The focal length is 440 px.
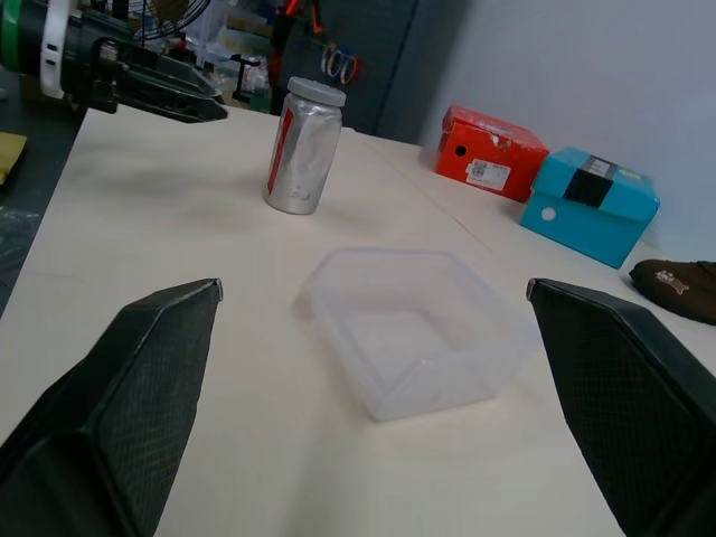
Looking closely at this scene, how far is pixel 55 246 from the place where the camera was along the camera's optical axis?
278 mm

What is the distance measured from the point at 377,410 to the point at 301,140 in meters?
0.257

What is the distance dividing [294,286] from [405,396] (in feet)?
0.423

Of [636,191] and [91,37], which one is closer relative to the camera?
[91,37]

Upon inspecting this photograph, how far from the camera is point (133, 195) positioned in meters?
0.374

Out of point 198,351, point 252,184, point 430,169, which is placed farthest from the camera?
point 430,169

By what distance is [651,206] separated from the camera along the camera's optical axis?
56.8 centimetres

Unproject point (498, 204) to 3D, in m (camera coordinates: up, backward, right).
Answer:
(0.102, -0.715, 0.229)

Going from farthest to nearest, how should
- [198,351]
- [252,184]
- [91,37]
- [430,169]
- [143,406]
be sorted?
[430,169] → [252,184] → [91,37] → [198,351] → [143,406]

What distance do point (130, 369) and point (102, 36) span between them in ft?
1.034

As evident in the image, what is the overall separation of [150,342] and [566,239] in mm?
646

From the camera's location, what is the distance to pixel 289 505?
17.7cm

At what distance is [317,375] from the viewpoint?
0.816 feet

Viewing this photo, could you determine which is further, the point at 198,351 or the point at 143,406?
the point at 198,351

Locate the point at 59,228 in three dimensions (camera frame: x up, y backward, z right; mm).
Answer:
(26, -295, -199)

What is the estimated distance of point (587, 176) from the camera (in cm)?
58.8

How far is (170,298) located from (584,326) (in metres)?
0.074

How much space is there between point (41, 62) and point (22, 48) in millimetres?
13

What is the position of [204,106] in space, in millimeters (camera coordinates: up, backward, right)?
(119, -328, -113)

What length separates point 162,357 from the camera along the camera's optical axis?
70 mm

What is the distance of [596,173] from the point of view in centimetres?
59.7

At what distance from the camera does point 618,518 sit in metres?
0.070

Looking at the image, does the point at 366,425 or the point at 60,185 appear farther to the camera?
the point at 60,185
